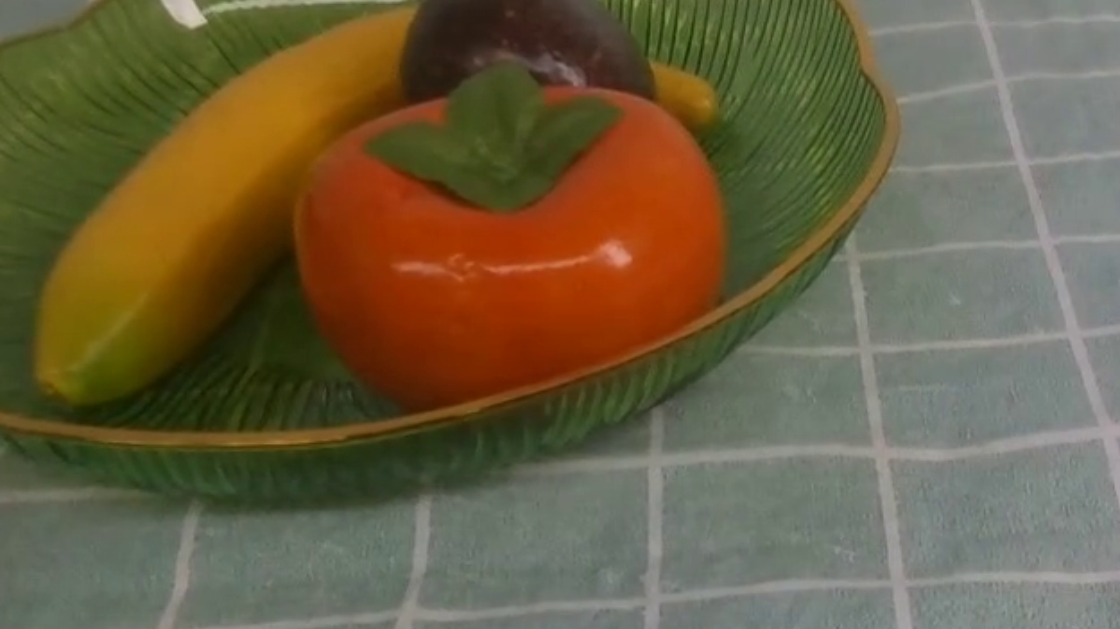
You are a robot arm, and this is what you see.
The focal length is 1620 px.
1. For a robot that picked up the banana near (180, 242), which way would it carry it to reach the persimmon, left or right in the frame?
Right
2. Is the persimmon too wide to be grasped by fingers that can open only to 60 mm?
Yes
